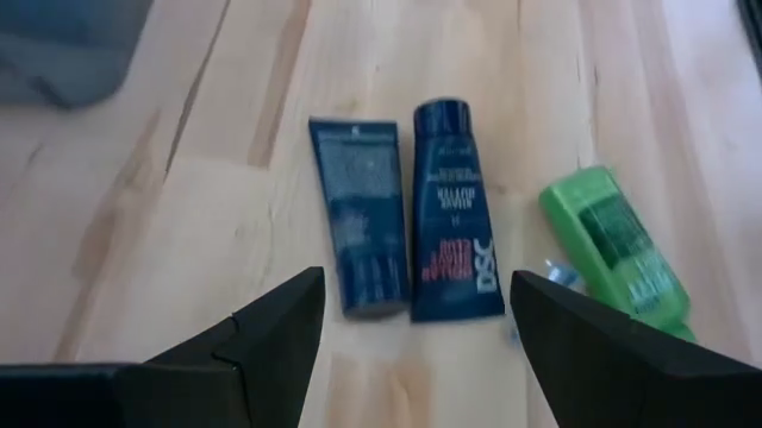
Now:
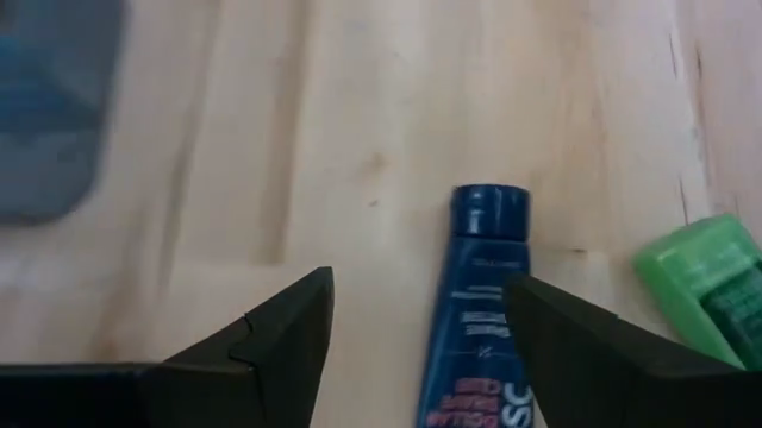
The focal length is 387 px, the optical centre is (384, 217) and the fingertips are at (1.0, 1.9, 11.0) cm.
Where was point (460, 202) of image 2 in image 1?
[420, 117]
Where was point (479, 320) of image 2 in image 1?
[449, 194]
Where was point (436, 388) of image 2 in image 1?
[424, 248]
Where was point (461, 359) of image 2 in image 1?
[439, 224]
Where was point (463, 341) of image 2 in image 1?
[439, 211]
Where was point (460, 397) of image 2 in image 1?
[443, 254]
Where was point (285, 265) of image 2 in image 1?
[272, 169]
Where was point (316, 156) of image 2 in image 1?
[306, 92]
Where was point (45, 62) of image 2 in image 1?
out of view
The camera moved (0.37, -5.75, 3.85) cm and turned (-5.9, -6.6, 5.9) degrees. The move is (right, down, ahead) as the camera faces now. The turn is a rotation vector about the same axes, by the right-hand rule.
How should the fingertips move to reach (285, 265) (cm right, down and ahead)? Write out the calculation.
Same point in image 1: (272, 169)
Lens distortion: small
Without the rotation = (272, 169) rotated by (5.9, 6.6, -5.9) degrees = (311, 139)
Disparity in y = 139 - 265 = -126 px
Pixels from centre = 139 - 217 = -78 px
Depth = (focal length * move down - pixels from centre * move ahead) / disparity = (387 * (-5.75) - (-78) * 3.85) / (-126) = (-2225.25 - (-300.3)) / (-126) = -1924.95 / (-126) = 15.3 cm
Right of the camera = (x - centre x) * depth / focal length = (285 - 384) * 15.3 / 387 = -3.9 cm
Down from the camera = (y - centre y) * depth / focal length = (265 - 217) * 15.3 / 387 = 1.9 cm
From the fingertips = (right, down, depth) - fingertips = (-3.9, 1.9, 15.3) - (1.0, 1.9, 11.0) = (-4.9, 0.0, 4.3) cm
Between the fingers? no
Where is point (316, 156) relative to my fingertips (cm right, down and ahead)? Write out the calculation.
Same point in image 1: (306, 92)
Lens distortion: small
Without the rotation = (306, 92) rotated by (5.9, 6.6, -5.9) degrees = (335, 56)
Disparity in y = 56 - 156 = -100 px
Pixels from centre = 56 - 217 = -161 px
Depth = (focal length * move down - pixels from centre * move ahead) / disparity = (387 * (-5.75) - (-161) * 3.85) / (-100) = (-2225.25 - (-619.85)) / (-100) = -1605.4 / (-100) = 16.1 cm
Right of the camera = (x - centre x) * depth / focal length = (316 - 384) * 16.1 / 387 = -2.8 cm
Down from the camera = (y - centre y) * depth / focal length = (156 - 217) * 16.1 / 387 = -2.5 cm
From the fingertips = (right, down, depth) - fingertips = (-2.8, -2.5, 16.1) - (1.0, 1.9, 11.0) = (-3.8, -4.4, 5.1) cm
Between the fingers? no
